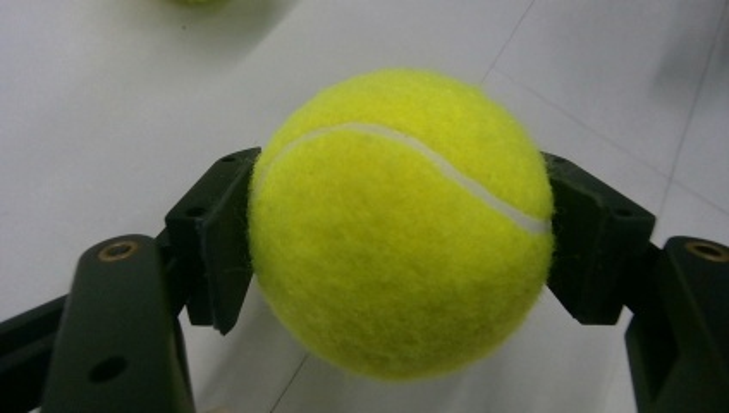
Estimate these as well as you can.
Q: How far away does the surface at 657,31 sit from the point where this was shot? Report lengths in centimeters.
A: 19.3 cm
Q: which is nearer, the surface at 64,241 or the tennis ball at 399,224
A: the tennis ball at 399,224
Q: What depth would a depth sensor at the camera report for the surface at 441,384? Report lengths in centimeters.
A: 11.5 cm
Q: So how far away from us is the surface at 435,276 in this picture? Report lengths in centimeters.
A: 5.3 cm
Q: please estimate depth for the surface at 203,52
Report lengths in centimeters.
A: 14.0 cm
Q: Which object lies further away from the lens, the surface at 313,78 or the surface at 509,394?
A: the surface at 313,78
